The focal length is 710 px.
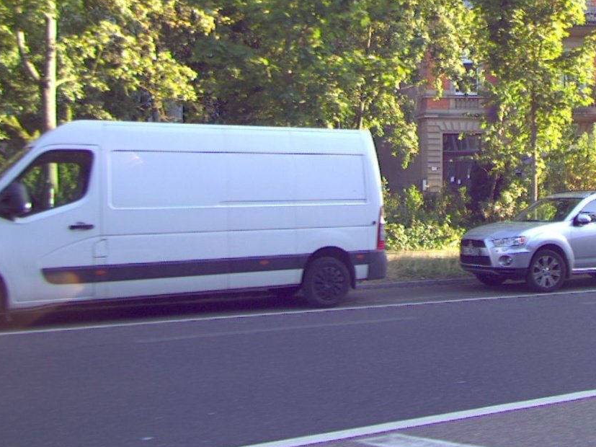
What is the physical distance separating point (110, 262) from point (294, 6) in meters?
4.93

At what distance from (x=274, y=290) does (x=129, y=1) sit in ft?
26.4

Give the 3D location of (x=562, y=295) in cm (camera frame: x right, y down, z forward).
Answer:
(388, 104, 1008)

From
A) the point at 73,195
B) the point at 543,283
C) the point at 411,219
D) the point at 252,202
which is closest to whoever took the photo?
the point at 73,195

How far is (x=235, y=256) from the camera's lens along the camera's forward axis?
9544 millimetres

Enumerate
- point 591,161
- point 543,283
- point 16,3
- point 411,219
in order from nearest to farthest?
1. point 543,283
2. point 16,3
3. point 411,219
4. point 591,161

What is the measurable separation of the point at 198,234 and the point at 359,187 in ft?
7.81

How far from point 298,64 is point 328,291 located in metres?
4.46

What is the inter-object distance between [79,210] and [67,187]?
180 cm

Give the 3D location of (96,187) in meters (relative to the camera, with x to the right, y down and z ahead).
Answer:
(-2.36, -0.42, 8.93)

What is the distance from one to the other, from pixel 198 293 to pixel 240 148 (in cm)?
247

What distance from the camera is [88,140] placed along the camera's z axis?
8971mm

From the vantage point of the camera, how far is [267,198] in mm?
9695

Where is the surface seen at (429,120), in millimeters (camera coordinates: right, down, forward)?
(5946, -4482, 31371)

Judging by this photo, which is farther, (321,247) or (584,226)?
(584,226)

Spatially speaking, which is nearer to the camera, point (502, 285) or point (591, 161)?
point (502, 285)

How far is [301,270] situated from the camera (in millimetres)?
9934

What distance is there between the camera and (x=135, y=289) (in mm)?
9203

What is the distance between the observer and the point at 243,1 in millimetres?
11563

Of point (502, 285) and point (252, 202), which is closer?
point (252, 202)

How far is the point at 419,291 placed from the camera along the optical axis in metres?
10.9

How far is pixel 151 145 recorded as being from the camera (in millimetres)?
9248

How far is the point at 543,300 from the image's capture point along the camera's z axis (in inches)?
382
